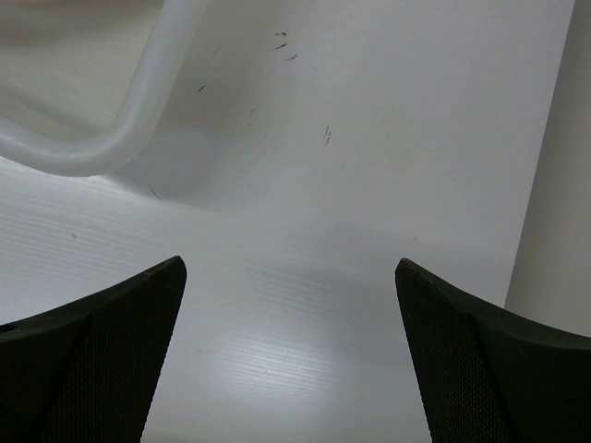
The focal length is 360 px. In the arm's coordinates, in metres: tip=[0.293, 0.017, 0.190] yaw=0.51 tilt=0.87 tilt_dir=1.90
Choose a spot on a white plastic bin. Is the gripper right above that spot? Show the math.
White plastic bin: at (85, 83)
Where the gripper would land: (257, 237)
Gap right in the image ≈ -0.137 m
Gap up in the image ≈ 0.126 m
Image right, in the arm's axes = (cos(yaw), sin(yaw)) = (cos(0.51), sin(0.51)) = (0.873, 0.488)
Image up, in the arm's axes = (-sin(yaw), cos(yaw)) = (-0.488, 0.873)
Move = gap right × image right + gap up × image up = -0.137 × (0.873, 0.488) + 0.126 × (-0.488, 0.873) = (-0.181, 0.043) m
Target = tip + move = (0.293, 0.017) + (-0.181, 0.043) = (0.112, 0.060) m
Length of the move = √((-0.181)² + 0.043²) = 0.186 m
Lined up (within 0.02 m)? 0.186 ≥ 0.02, so no
